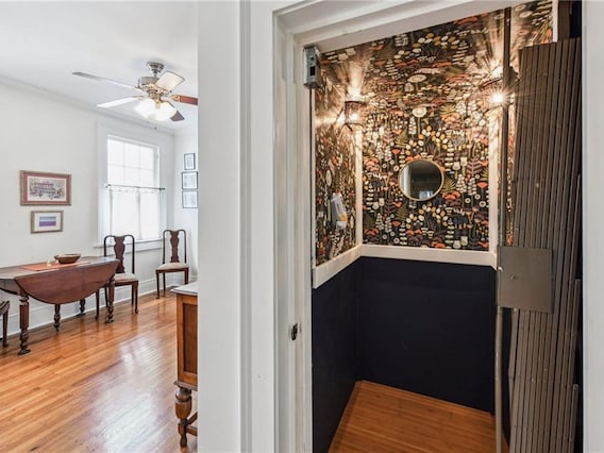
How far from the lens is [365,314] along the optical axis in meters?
2.46

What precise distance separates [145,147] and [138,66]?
2.24 m

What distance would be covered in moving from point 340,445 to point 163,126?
15.4ft

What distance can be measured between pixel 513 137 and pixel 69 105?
4440mm

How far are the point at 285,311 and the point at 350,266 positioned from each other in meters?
1.23

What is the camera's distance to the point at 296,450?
3.59 ft

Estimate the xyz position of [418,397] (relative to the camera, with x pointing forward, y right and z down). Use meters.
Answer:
(2.29, 0.80, 1.18)

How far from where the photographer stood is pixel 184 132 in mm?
5228

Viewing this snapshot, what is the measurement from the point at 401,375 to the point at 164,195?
4352mm

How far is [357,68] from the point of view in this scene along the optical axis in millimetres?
1697

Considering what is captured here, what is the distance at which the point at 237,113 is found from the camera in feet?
3.16

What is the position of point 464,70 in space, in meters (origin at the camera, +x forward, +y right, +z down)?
(1.74, 0.84, -0.81)

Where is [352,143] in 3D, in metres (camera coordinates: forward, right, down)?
(2.31, 0.35, -0.58)

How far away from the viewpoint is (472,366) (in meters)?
2.16

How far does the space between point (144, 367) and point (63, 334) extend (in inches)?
52.6

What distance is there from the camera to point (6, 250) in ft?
10.8

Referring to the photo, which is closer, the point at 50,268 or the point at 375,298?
the point at 375,298

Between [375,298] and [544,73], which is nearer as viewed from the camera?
[544,73]

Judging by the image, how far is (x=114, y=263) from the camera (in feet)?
12.1

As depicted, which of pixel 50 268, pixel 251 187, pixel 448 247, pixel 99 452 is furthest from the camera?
pixel 50 268

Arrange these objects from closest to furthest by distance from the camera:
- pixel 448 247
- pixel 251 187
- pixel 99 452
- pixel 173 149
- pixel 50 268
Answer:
pixel 251 187 → pixel 99 452 → pixel 448 247 → pixel 50 268 → pixel 173 149

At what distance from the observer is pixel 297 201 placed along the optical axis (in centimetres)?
109

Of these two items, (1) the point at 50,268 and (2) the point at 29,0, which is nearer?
(2) the point at 29,0
